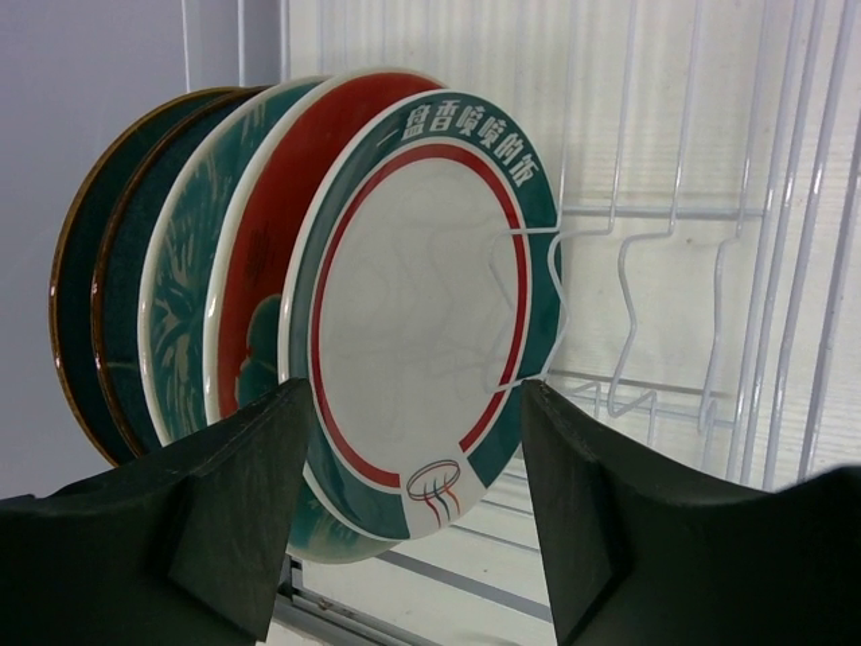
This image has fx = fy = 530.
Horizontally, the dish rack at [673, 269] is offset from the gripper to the right.
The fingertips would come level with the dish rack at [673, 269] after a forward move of 130 mm.
